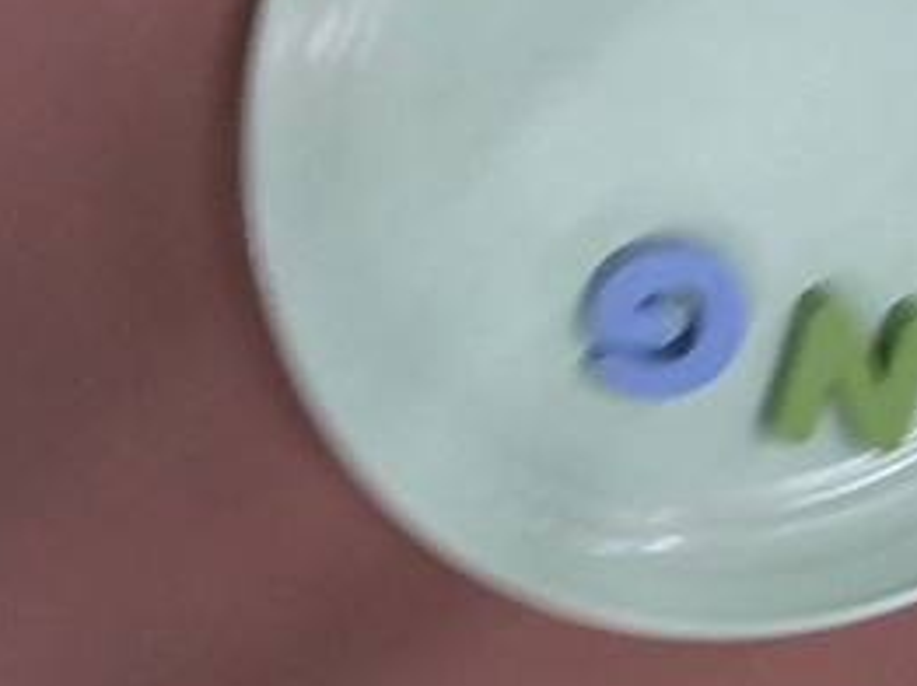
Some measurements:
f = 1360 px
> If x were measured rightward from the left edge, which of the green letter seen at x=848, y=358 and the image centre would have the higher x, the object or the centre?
The object
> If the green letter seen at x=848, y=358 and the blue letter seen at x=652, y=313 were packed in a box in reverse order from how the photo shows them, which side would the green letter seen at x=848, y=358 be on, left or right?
Left
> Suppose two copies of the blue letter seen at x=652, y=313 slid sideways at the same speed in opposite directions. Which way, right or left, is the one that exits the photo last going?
Left
